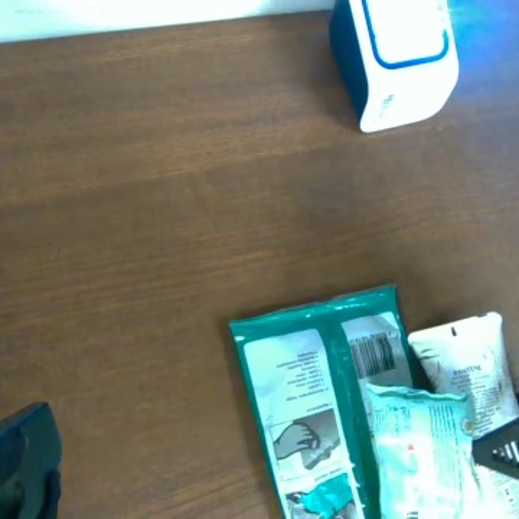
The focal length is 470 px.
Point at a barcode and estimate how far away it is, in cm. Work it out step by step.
Position in the image: (372, 351)
Edges: (367, 336), (378, 372)
Apparent size = sqrt((378 - 367)^2 + (372 - 336)^2) = 38 px
Physical size: about 2.9 cm
Depth = focal length * physical size / apparent size = 470 * 2.9 / 38 = 35.9 cm
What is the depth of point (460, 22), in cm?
50.4
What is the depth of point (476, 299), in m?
0.421
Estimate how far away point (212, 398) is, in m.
0.358
